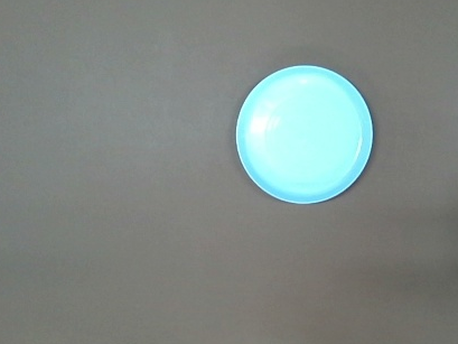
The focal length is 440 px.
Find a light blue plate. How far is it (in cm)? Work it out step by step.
Pixel: (305, 131)
Opposite edges: (304, 66), (304, 203)
Size in the image = 203 - 66 = 137 px
Actual size ~ 18.5 cm
Depth = focal length * actual size / size in the image = 440 * 18.5 / 137 = 59.4 cm
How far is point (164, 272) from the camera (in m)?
0.645
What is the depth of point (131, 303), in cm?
65.4
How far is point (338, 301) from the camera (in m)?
0.633
